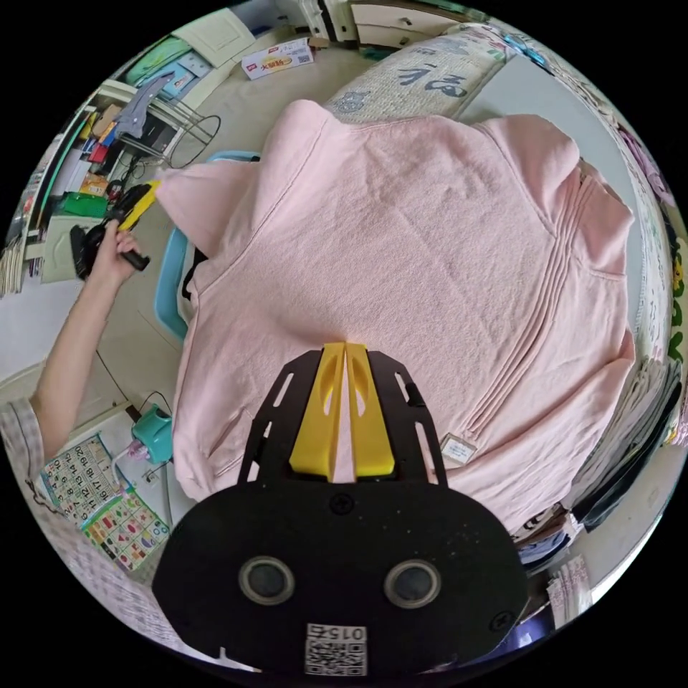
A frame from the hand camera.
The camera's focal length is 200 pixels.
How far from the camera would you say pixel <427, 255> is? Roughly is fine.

Looks like 13cm.

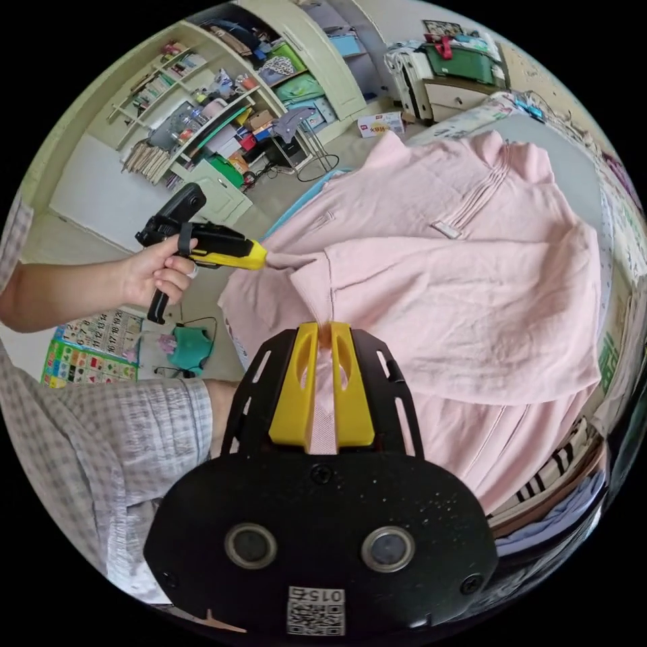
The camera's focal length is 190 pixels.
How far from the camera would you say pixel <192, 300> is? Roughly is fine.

Looks like 144cm.

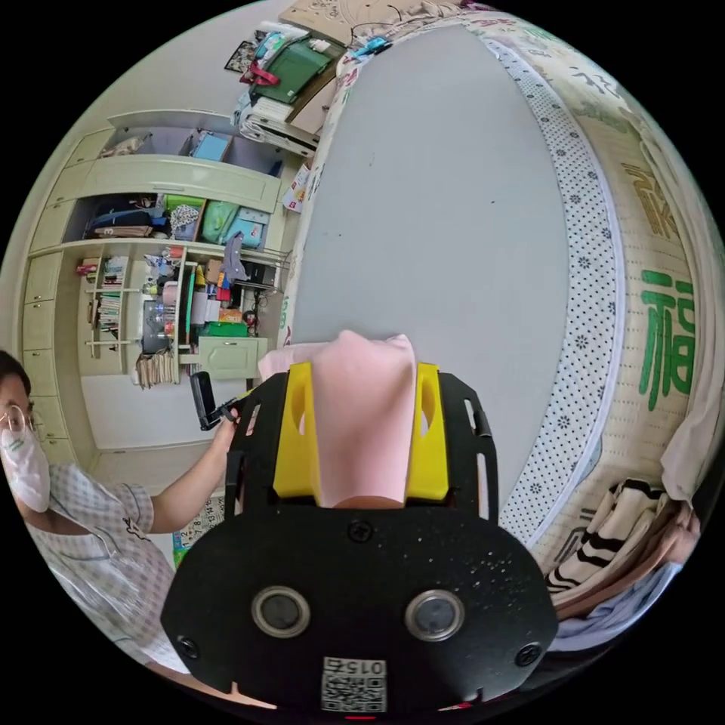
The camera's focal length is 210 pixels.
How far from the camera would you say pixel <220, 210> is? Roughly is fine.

Looks like 120cm.

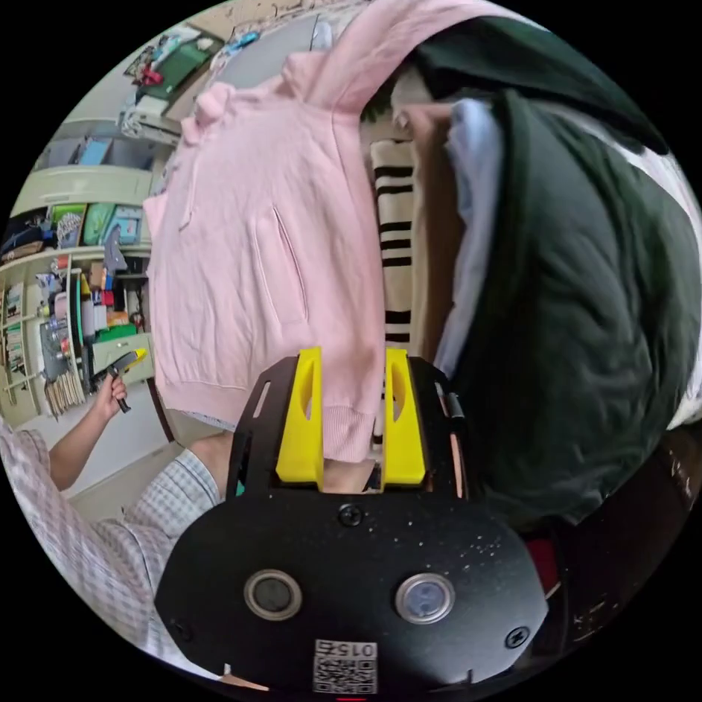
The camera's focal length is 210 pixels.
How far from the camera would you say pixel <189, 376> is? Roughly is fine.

Looks like 30cm.

